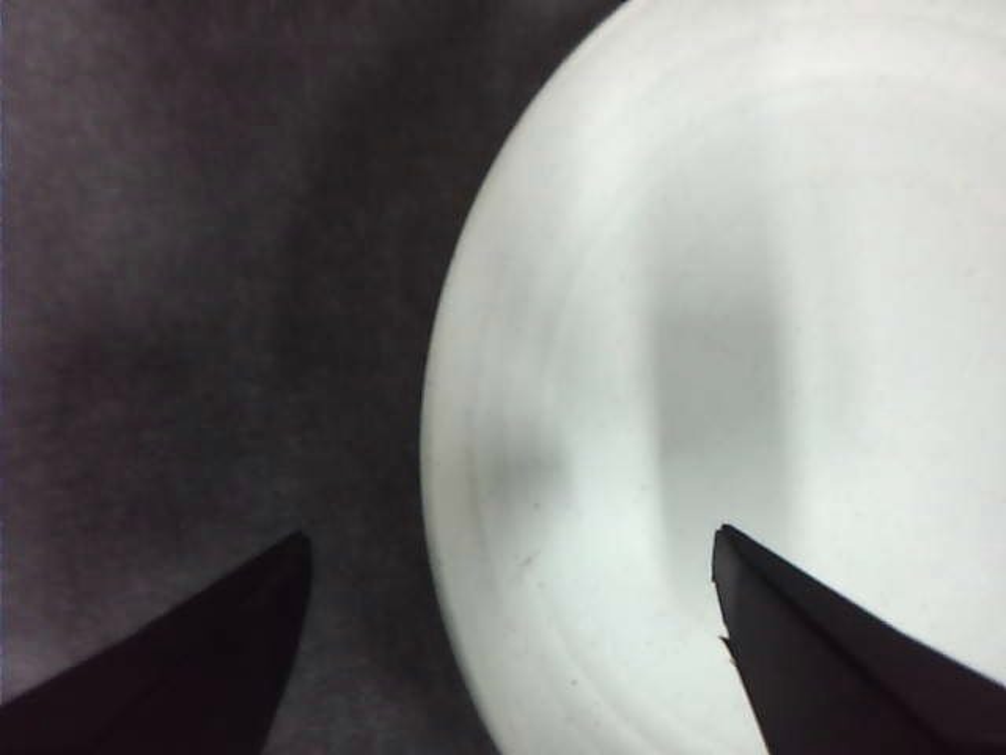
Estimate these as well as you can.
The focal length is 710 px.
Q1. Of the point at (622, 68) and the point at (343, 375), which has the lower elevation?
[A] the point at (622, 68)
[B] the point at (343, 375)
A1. [B]

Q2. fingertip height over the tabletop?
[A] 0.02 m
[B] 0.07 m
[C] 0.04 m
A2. [A]

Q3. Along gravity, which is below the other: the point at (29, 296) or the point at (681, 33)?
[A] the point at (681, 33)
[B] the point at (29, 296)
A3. [B]

